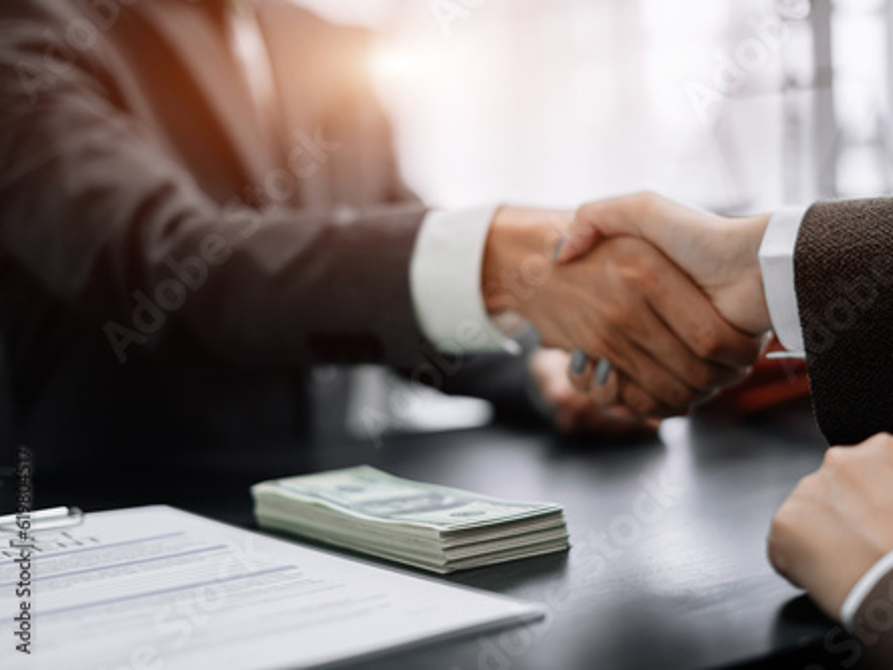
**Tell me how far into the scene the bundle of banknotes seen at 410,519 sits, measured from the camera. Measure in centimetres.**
about 64 centimetres

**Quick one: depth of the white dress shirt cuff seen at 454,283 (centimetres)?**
about 88 centimetres

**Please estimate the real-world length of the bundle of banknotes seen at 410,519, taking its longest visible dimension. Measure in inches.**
about 5 inches

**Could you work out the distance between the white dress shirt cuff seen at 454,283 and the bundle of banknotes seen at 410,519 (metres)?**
about 0.26 metres

